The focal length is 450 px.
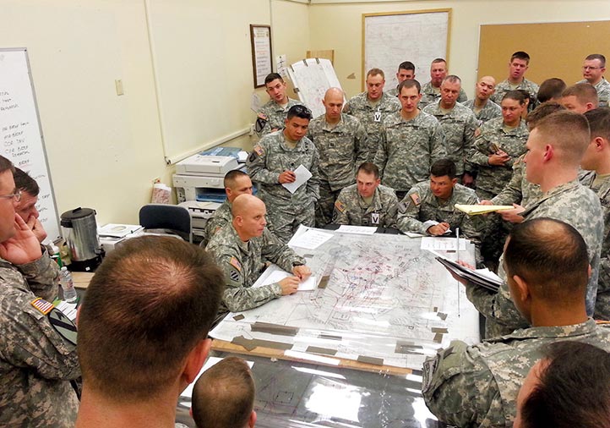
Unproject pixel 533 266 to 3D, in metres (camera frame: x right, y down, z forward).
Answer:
(0.62, 0.14, 1.22)

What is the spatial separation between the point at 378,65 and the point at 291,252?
17.4ft

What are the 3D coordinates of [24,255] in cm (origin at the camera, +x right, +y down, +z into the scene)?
(-100, 15, 160)

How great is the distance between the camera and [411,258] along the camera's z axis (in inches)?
105

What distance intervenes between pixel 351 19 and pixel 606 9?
3.47m

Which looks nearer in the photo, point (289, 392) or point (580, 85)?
point (289, 392)

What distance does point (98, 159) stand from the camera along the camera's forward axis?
128 inches

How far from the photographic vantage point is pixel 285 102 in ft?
16.5

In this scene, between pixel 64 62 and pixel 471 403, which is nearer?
pixel 471 403

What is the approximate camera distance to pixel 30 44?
2.66 m

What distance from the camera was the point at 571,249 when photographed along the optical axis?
121cm

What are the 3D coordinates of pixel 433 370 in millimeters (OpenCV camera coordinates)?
(379, 461, 1324)

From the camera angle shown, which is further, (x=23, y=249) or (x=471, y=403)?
(x=23, y=249)

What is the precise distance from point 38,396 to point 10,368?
0.15 metres

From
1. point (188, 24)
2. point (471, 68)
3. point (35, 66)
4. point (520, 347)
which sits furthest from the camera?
point (471, 68)

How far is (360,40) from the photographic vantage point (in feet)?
23.2

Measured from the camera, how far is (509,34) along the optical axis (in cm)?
640

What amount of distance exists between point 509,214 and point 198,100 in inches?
125

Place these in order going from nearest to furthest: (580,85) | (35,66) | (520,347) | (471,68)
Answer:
(520,347)
(35,66)
(580,85)
(471,68)

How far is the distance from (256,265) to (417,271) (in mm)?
909

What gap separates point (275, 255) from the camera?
103 inches

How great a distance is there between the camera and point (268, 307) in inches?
85.0

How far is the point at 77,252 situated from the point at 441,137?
3069 mm
